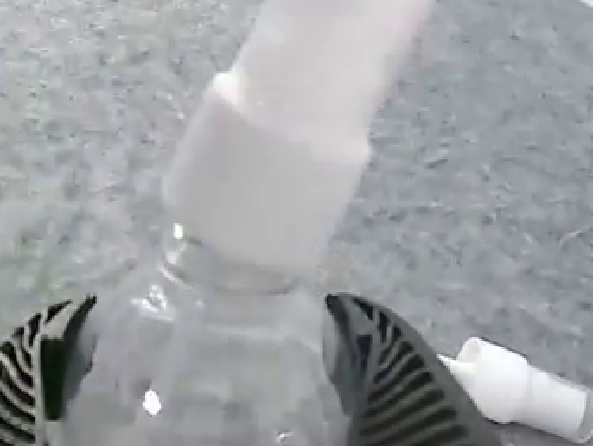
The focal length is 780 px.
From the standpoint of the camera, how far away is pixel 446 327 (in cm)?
27.2

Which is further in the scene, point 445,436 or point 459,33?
point 459,33

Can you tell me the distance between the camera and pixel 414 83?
13.68 inches

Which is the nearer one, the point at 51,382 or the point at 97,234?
the point at 51,382

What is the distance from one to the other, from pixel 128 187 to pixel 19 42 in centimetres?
9.0

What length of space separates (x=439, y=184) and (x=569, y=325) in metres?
0.07

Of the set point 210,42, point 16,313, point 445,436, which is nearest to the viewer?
point 445,436

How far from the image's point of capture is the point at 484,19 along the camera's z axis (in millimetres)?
390

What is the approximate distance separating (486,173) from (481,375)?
9.7cm

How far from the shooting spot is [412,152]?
0.32 m

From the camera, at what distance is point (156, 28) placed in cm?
33.7

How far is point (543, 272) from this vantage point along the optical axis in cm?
29.5

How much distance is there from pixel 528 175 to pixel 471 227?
42 millimetres

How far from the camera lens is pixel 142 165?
288 millimetres

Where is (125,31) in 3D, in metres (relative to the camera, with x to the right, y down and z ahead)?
(-0.075, -0.083, 0.332)

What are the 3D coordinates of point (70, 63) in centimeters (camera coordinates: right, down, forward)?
(-9.4, -6.6, 31.3)

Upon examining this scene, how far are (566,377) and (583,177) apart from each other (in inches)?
3.87

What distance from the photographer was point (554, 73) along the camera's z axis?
1.220 ft

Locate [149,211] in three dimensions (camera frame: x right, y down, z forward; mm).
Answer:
(-52, -4, 276)

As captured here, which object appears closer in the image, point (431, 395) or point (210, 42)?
point (431, 395)

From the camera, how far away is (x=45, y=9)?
0.33 meters

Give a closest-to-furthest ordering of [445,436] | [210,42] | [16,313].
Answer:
[445,436] < [16,313] < [210,42]

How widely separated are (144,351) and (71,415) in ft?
0.04
